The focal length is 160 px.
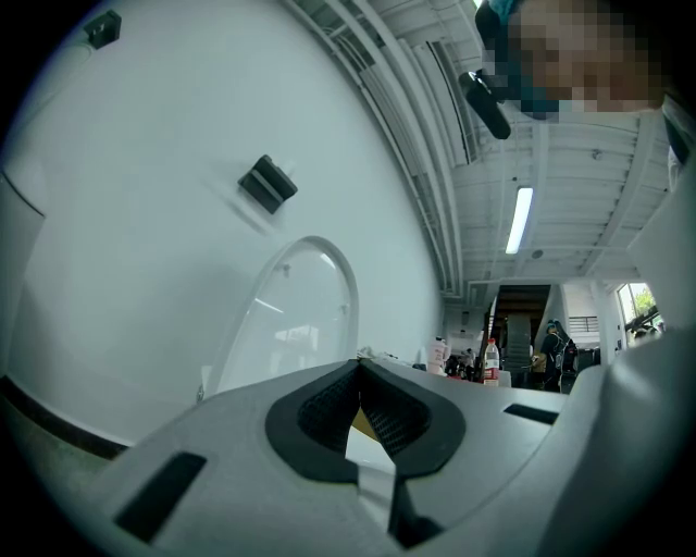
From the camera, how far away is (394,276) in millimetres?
1366

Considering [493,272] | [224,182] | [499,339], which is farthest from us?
[499,339]

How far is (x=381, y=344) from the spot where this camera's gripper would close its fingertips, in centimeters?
117.3

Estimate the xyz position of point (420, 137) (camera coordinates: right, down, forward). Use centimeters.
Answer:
(68.2, -138.7, 125.5)

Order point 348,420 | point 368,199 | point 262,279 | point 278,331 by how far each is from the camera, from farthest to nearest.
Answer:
point 368,199 > point 278,331 > point 262,279 > point 348,420

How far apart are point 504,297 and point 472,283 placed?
38.88 inches

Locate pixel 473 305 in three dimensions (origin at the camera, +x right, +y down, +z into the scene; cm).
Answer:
(358.1, 78.9, 413.0)

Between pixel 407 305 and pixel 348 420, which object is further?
pixel 407 305

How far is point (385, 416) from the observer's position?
0.243 ft

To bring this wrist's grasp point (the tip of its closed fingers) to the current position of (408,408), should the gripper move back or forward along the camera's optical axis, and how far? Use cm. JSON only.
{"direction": "back", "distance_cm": 4.9}

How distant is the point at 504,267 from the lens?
260.3 centimetres

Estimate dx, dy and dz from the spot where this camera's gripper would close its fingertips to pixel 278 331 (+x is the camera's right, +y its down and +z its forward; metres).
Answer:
(-0.182, 0.075, 0.259)

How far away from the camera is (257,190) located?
1.567ft

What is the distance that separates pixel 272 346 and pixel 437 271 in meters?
3.33

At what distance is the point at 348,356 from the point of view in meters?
0.52

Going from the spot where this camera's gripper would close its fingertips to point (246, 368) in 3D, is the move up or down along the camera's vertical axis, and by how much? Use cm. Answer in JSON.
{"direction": "down", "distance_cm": 13.4}

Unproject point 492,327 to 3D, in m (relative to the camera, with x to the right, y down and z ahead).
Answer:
(3.703, 1.310, 3.443)

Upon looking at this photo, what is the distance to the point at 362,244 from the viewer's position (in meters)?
1.01

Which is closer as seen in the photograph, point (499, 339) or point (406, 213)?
point (406, 213)

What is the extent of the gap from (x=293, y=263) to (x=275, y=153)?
0.51m

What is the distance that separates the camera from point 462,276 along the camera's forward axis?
3.27m

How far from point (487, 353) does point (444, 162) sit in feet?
5.79

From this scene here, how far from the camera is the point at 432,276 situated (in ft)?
8.56

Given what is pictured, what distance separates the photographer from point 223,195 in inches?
16.21

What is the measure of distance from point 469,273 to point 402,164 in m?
2.86

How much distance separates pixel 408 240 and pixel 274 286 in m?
1.59

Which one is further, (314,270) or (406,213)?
(406,213)
